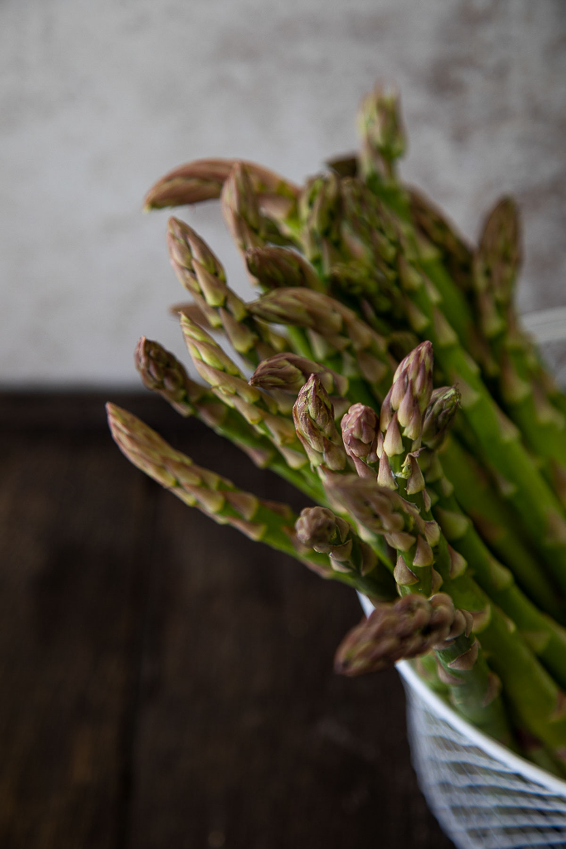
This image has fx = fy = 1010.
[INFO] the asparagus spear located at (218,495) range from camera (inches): 11.7
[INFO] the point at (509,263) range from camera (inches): 14.0
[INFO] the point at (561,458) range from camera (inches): 13.4
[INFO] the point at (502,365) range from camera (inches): 13.5
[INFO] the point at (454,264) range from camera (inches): 14.6
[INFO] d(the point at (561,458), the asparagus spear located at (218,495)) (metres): 0.121
